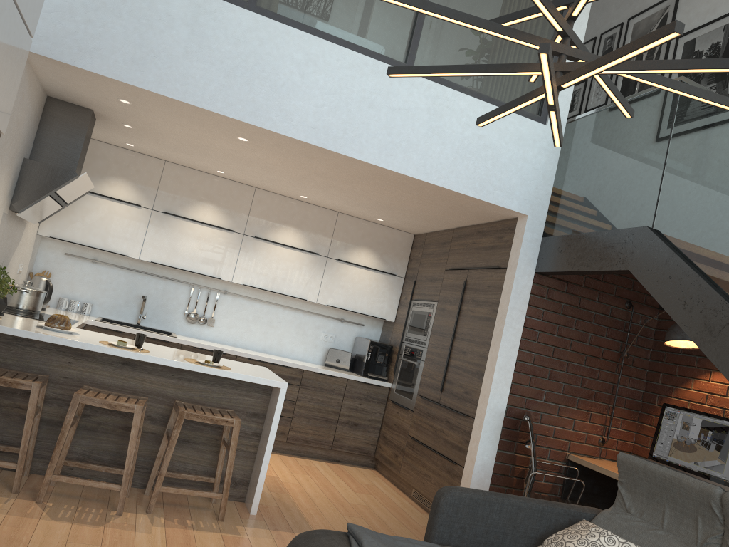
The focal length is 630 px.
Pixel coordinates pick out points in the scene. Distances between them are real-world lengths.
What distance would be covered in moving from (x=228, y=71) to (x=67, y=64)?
93 cm

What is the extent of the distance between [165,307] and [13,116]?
2.67 meters

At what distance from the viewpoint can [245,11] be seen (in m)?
4.02

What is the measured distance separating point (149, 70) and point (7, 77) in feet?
5.49

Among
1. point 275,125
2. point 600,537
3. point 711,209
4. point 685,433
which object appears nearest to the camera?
point 600,537

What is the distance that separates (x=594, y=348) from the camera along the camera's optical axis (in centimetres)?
487

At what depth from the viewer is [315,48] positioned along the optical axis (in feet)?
13.7

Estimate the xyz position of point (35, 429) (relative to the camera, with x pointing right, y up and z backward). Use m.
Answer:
(-1.94, -0.92, -3.73)

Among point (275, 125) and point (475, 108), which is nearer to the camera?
point (275, 125)

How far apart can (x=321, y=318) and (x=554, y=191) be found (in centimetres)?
287

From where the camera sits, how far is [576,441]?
481cm

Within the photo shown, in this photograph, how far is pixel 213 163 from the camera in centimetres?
548

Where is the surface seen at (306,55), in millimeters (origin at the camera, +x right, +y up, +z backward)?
(-381, 1431, -4141)

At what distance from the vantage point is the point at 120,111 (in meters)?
4.47

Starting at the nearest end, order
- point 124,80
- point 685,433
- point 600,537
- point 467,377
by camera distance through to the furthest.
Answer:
point 600,537
point 124,80
point 685,433
point 467,377

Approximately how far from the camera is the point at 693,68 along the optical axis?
1.54 m

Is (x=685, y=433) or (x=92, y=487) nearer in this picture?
(x=92, y=487)

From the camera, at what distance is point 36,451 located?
3.80m

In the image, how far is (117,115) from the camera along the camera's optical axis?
4.58 meters

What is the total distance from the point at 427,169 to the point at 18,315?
2.97 m

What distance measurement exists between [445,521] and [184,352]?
2.33 meters

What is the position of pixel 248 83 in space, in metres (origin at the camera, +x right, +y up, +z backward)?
(-0.74, 1.21, -4.02)
